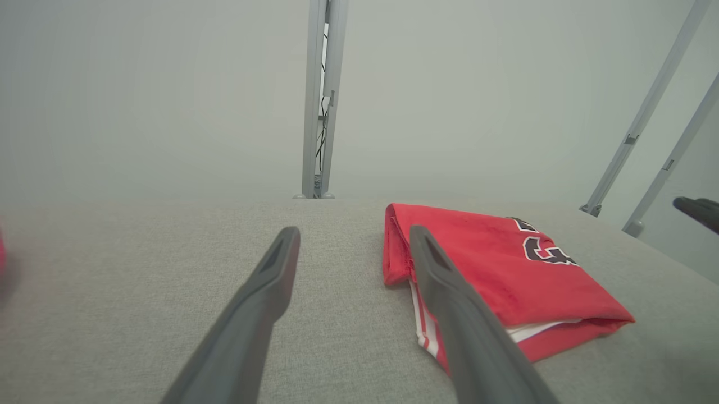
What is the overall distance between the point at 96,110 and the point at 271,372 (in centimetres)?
64.1

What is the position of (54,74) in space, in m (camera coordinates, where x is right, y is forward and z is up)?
(-0.562, 0.480, 0.223)

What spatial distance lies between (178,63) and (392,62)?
445mm

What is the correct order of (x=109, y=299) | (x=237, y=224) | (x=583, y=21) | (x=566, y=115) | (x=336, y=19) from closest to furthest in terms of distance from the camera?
(x=109, y=299) → (x=237, y=224) → (x=336, y=19) → (x=583, y=21) → (x=566, y=115)

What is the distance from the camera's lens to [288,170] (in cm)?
69.6

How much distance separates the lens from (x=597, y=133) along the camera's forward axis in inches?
34.87

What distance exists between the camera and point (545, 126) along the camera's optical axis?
823 mm

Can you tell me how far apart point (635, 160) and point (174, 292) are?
134.7 centimetres

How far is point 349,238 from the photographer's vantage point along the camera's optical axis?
1.121ft

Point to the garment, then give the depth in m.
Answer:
(479, 258), 0.265 m

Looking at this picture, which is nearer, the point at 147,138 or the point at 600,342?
the point at 600,342

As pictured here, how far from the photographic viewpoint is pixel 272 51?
0.566m

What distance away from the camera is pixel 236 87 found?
57.9 centimetres

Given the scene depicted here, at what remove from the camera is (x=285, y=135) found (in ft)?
2.142

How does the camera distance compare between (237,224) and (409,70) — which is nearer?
(237,224)

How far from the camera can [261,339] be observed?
67 mm

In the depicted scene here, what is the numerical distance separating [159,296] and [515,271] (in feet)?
1.038

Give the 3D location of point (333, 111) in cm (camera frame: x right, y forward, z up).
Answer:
(-5.9, 66.3, 19.8)
